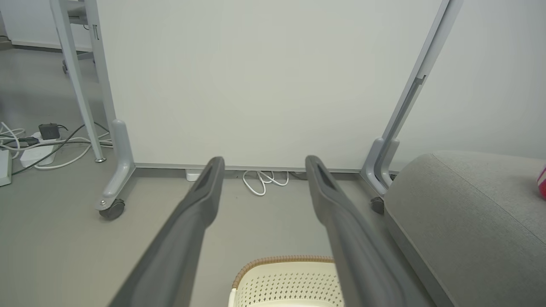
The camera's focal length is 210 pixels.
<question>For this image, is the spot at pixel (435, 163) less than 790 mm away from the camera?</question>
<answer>yes</answer>
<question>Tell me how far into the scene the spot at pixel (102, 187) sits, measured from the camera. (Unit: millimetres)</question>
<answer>723 mm</answer>
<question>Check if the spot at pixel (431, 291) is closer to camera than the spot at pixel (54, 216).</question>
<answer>yes</answer>
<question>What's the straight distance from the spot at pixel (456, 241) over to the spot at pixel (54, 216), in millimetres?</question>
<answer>1083 mm</answer>
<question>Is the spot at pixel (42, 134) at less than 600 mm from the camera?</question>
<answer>no</answer>
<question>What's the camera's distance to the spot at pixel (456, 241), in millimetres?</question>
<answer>444 mm</answer>
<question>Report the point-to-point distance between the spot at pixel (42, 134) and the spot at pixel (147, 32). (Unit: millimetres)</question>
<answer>780 mm</answer>
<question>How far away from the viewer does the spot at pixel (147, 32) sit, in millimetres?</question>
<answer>545 mm</answer>
